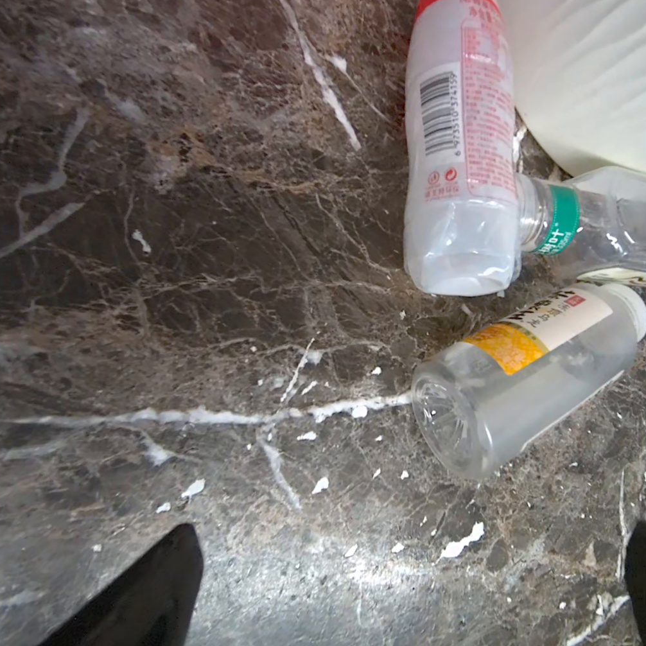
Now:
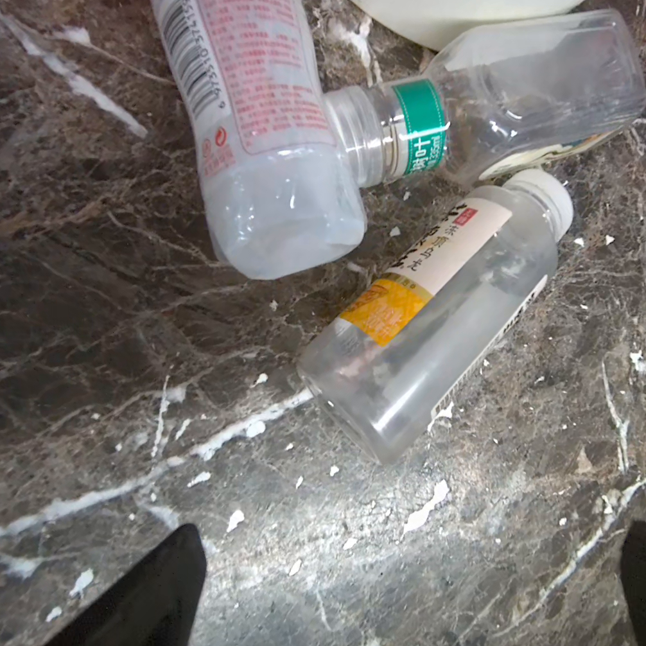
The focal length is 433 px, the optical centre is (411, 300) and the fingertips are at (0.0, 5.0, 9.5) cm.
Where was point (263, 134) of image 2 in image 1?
[483, 184]
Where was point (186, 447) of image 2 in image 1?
[306, 405]
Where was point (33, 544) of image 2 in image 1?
[172, 438]
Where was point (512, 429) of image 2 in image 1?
[543, 500]
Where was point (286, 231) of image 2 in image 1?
[472, 259]
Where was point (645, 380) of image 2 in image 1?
out of view
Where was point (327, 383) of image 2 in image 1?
[452, 390]
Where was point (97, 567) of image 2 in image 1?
[209, 481]
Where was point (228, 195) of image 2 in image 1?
[440, 217]
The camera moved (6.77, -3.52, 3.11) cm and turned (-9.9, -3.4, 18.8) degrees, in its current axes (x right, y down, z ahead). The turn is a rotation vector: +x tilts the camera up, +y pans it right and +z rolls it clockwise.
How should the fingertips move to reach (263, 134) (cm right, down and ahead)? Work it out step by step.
In image 1: (483, 184)
Lens distortion: small
Without the rotation = (483, 184) rotated by (9.9, 3.4, -18.8) degrees = (458, 75)
Shift in x = 458 - 263 = 195 px
Pixels from centre = 458 - 411 = 47 px
Depth = (focal length * move right - pixels from centre * move ahead) / shift = (433 * 6.77 - 47 * 3.11) / 195 = (2931.41 - 146.17) / 195 = 2785.24 / 195 = 14.3 cm
Right of the camera: about -4.9 cm
Down from the camera: about -5.1 cm
Offset = (right, down, depth) - fingertips = (-4.9, -5.1, 14.3) - (0.0, 5.0, 9.5) = (-4.9, -10.1, 4.8) cm
Would the fingertips close on that exact spot? no
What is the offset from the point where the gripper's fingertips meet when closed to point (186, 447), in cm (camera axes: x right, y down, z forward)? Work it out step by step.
In image 1: (306, 405)
Lens distortion: small
Without the rotation = (306, 405) rotated by (9.9, 3.4, -18.8) degrees = (361, 352)
Shift in x = 361 - 186 = 175 px
Pixels from centre = 361 - 411 = -50 px
Depth = (focal length * move right - pixels from centre * move ahead) / shift = (433 * 6.77 - (-50) * 3.11) / 175 = (2931.41 - (-155.5)) / 175 = 3086.91 / 175 = 17.6 cm
Right of the camera: about -9.1 cm
Down from the camera: about 5.6 cm
Offset = (right, down, depth) - fingertips = (-9.1, 5.6, 17.6) - (0.0, 5.0, 9.5) = (-9.1, 0.6, 8.1) cm
Would the fingertips close on that exact spot? no
